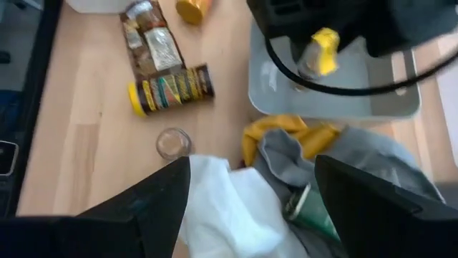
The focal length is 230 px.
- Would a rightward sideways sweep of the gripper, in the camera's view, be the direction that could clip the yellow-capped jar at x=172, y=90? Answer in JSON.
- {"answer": "no"}
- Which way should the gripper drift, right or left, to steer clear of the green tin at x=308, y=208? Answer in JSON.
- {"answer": "left"}
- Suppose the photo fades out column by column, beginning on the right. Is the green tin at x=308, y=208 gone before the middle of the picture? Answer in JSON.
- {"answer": "yes"}
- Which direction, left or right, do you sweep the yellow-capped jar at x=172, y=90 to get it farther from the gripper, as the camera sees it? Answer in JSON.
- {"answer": "left"}
